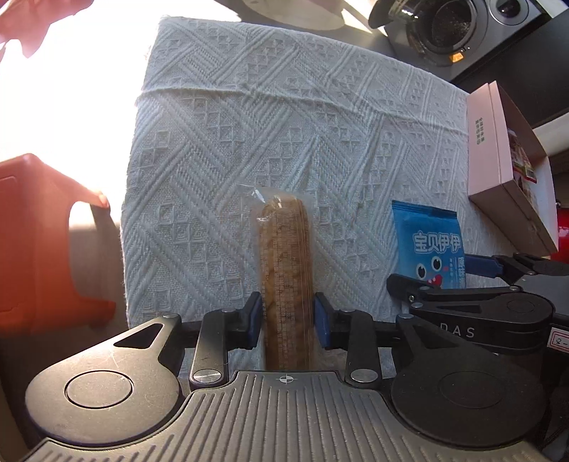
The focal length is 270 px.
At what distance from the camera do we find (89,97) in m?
0.629

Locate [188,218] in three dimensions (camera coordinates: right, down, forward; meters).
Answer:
(-0.062, -0.010, 0.163)

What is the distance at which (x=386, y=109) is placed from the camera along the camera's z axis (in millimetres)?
235

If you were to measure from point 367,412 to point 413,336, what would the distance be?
0.039 m

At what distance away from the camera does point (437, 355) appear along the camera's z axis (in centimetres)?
6.3

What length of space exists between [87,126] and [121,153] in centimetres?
18.9

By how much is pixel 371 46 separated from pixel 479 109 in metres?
1.093

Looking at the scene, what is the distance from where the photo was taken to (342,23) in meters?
1.012

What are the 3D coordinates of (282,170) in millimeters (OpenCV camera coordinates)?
(-2, -47, 188)

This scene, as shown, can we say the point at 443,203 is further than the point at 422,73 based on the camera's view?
No

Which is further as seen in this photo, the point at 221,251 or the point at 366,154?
the point at 366,154

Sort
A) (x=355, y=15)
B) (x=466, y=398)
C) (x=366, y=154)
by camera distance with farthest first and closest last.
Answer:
(x=355, y=15) → (x=366, y=154) → (x=466, y=398)

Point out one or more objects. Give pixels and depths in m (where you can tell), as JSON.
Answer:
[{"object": "orange plastic stool", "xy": [43, 249]}, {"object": "white cloth-covered table", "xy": [270, 117], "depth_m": 0.193}]

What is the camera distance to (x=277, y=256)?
138 mm

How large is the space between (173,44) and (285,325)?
0.803ft

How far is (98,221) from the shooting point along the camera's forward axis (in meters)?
0.582

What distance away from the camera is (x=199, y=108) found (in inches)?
6.91

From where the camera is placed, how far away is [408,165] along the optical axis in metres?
0.230
